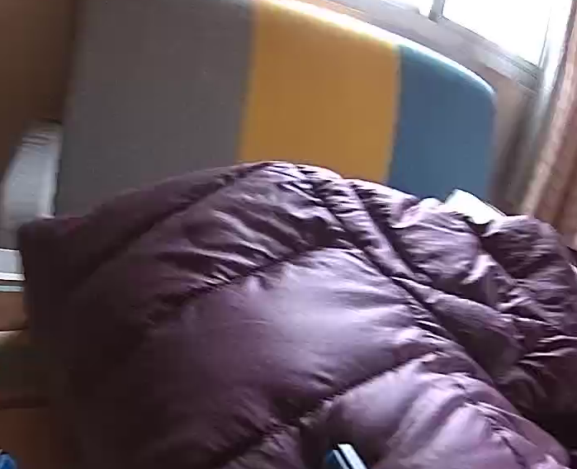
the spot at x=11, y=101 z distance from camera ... 118.9 cm
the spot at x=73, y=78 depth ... 95.3 cm
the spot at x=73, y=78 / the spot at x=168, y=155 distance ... 26.2 cm
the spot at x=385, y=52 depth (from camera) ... 121.3 cm
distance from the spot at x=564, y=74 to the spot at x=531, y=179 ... 39.3 cm
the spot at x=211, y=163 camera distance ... 109.0 cm
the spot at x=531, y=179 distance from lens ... 159.8 cm
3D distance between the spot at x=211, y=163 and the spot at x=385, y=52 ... 53.3 cm
